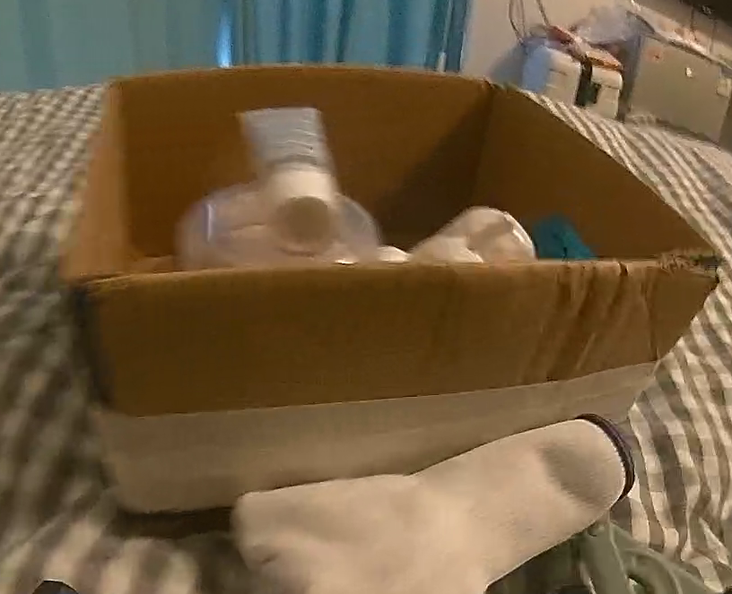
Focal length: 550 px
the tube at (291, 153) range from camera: 16.6 cm
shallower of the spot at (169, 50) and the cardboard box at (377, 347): The cardboard box at (377, 347)
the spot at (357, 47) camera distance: 211.5 cm
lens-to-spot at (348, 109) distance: 28.5 cm
